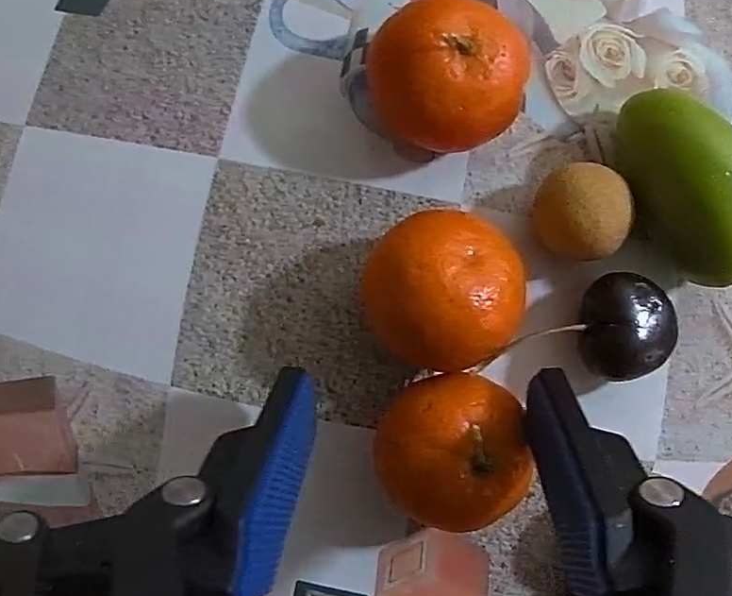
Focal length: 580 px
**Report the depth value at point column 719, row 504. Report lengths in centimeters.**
14.2

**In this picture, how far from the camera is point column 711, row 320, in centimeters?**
14.6

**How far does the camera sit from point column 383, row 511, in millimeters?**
141

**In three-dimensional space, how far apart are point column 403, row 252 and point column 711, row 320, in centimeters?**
9.7

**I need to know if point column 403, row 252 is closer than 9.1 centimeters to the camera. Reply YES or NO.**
NO

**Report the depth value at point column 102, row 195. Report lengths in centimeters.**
14.6

